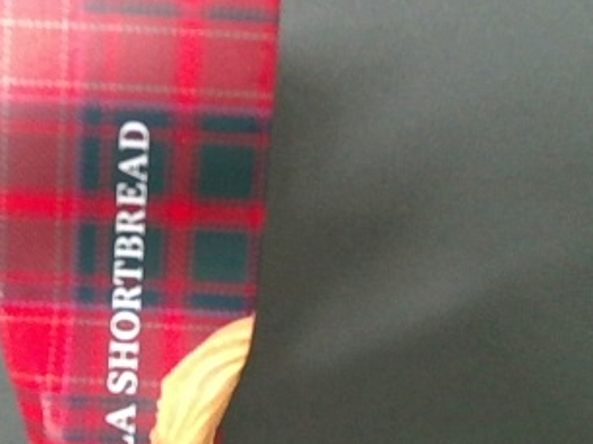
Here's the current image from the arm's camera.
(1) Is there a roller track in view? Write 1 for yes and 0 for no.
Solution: 0
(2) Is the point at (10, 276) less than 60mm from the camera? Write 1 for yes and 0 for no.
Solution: 0
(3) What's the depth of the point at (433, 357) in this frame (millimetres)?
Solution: Along the camera's viewing axis, the point at (433, 357) is 236mm out.
